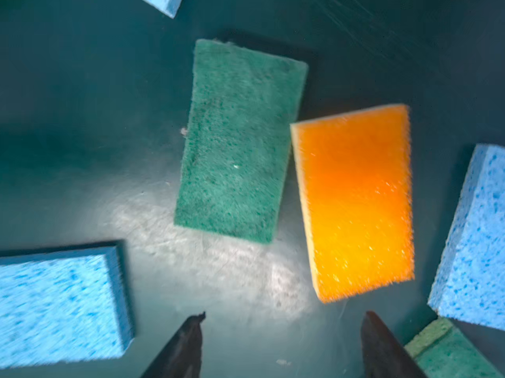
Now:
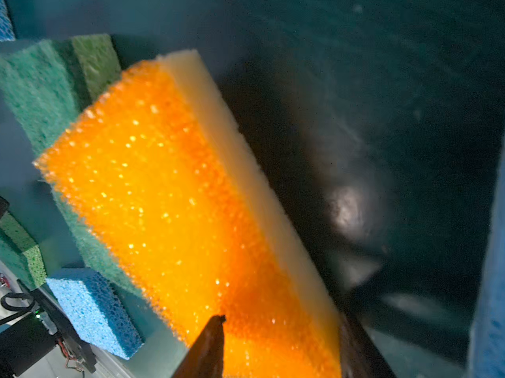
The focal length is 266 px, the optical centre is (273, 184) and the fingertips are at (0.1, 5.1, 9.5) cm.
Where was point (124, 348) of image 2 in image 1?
[121, 340]
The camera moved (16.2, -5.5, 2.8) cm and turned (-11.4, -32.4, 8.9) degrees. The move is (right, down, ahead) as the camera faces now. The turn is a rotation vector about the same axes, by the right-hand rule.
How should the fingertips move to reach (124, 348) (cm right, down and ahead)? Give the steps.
In image 1: (121, 340)
Lens distortion: small
Corrected for the turn = (121, 340) rotated by (11.4, 32.4, -8.9) degrees = (307, 269)
Shift in x = 307 − 124 = 183 px
Pixels from centre = 307 − 273 = 34 px
Depth = (focal length × move right − pixels from centre × move ahead) ÷ shift = (266 × 16.2 − 34 × 2.8) ÷ 183 = (4309.2 − 95.2) ÷ 183 = 4214 ÷ 183 = 23.0 cm
Right of the camera ≈ -13.0 cm
Down from the camera ≈ 13.3 cm
Offset = (right, down, depth) − fingertips = (-13.0, 13.3, 23.0) − (0.1, 5.1, 9.5) = (-13.1, 8.2, 13.5) cm
Between the fingers? no
